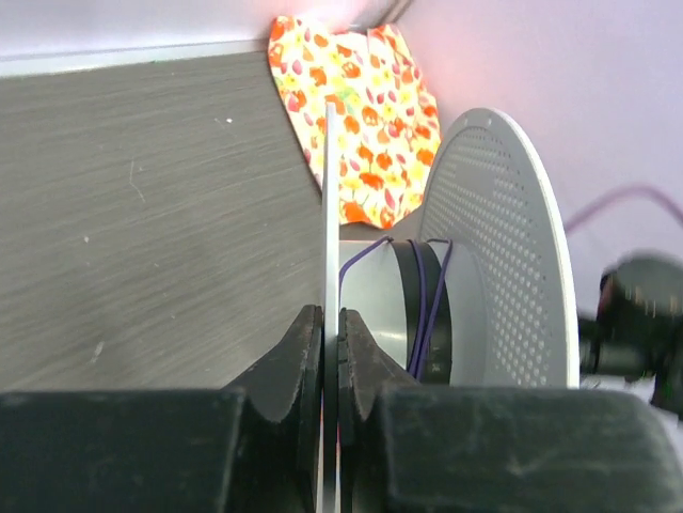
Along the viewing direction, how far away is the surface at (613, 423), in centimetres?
3.2 cm
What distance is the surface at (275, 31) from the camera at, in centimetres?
73.4 cm
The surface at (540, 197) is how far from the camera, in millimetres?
140 mm
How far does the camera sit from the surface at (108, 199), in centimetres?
52.1 cm
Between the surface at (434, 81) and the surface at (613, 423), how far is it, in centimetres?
94.1 cm
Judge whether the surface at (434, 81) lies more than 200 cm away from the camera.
No
